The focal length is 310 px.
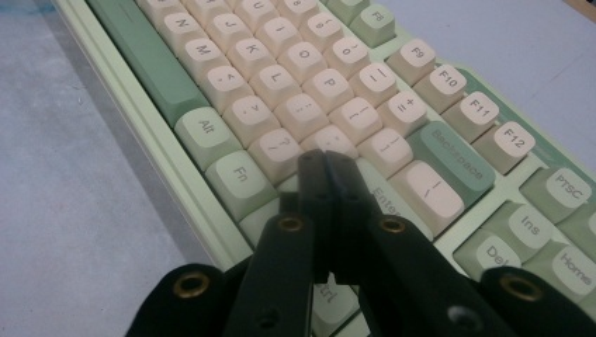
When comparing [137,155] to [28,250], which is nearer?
[28,250]

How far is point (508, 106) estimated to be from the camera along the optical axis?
0.479ft

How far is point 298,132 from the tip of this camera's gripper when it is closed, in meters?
0.026

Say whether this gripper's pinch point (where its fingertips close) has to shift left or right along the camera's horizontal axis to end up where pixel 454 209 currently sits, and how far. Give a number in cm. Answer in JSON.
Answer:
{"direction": "right", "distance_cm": 4.9}

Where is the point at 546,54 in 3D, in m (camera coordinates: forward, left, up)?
(0.235, -0.193, 0.090)

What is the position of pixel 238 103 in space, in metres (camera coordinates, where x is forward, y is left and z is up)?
(0.120, 0.023, 0.026)

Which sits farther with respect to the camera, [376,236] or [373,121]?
[373,121]

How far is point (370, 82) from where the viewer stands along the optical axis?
13.3 cm

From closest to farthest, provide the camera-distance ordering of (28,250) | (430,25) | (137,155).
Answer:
(28,250), (137,155), (430,25)

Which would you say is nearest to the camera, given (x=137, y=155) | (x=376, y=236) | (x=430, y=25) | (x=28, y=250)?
(x=376, y=236)

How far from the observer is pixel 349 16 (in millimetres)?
154

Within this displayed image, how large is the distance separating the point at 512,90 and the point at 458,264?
15.7cm

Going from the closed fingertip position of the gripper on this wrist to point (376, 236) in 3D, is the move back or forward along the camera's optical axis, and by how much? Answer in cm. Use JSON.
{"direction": "back", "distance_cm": 4.4}

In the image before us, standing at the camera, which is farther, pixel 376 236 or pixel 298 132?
pixel 298 132

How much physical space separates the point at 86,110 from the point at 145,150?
4.5 cm

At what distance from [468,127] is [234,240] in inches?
4.27

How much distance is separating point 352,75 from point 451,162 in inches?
2.24

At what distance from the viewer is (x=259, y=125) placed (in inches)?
4.60

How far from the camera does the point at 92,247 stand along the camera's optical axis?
113mm

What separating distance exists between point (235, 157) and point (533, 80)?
0.226 meters

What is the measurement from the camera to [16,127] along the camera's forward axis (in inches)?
5.10

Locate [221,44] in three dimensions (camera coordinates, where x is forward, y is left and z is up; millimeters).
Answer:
(138, 34, 57)

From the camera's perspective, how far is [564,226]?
120 mm

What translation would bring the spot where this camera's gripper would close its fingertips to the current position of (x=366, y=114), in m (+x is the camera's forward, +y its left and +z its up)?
(0.015, -0.020, 0.031)

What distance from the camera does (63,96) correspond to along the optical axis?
14.1cm

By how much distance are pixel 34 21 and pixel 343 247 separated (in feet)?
0.641

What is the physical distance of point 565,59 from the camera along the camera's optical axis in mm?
236
